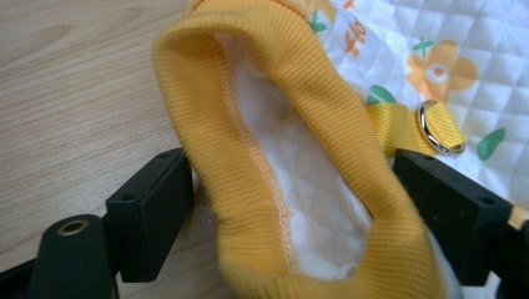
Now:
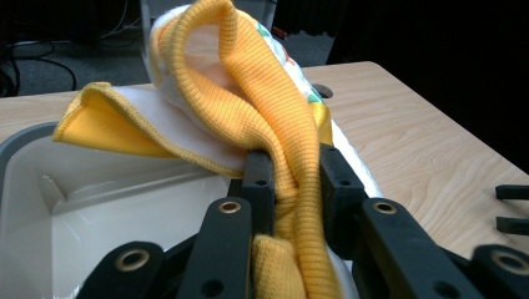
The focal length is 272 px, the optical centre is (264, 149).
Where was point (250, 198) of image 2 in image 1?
on the gripper
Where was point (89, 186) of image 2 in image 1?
out of view
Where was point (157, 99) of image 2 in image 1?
moved
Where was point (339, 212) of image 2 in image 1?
on the gripper
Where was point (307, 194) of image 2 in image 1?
moved
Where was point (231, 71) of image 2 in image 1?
moved
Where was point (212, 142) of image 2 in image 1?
moved
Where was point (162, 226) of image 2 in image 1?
out of view
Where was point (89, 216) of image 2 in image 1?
out of view
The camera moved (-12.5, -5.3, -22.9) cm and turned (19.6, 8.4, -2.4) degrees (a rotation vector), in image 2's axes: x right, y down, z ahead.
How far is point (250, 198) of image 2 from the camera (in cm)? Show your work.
Match in image 1: it moves with the camera, so can't triangulate
Depth ~ 7.7 cm
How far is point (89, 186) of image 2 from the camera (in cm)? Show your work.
Match in image 1: out of view, so can't triangulate
Depth ~ 27.9 cm
